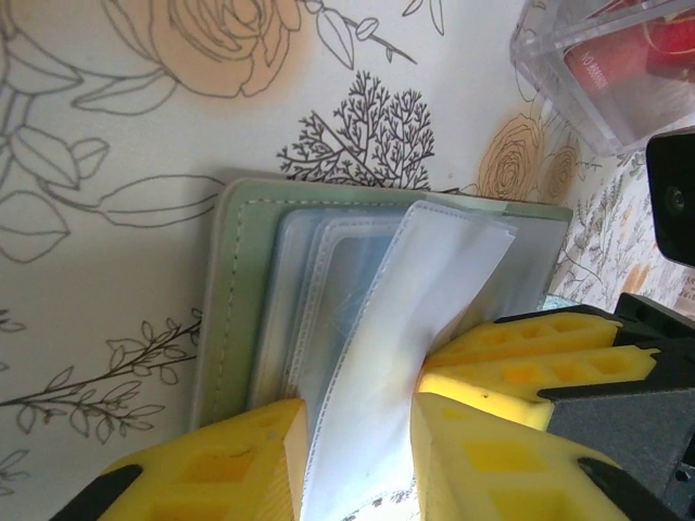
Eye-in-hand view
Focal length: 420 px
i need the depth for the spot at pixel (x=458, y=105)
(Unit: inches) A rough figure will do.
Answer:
Estimated at 4 inches.
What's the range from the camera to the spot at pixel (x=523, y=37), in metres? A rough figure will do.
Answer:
Maybe 0.11 metres.
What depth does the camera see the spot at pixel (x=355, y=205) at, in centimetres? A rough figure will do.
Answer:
Depth: 9 centimetres.
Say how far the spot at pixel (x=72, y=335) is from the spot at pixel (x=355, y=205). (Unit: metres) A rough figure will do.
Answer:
Roughly 0.06 metres.
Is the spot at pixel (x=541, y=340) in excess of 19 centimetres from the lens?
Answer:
No.
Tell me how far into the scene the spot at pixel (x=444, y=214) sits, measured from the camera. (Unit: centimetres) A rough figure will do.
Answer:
Estimated at 11 centimetres.
